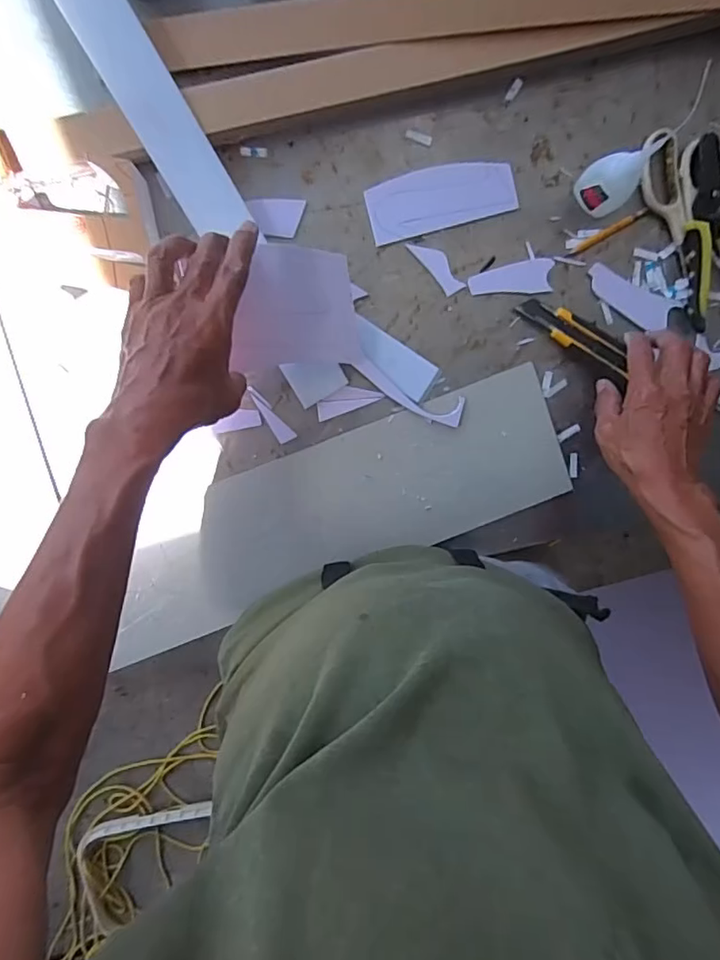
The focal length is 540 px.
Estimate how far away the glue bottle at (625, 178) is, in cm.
48.5
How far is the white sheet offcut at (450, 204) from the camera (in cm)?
51.4
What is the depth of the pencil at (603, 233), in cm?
52.6
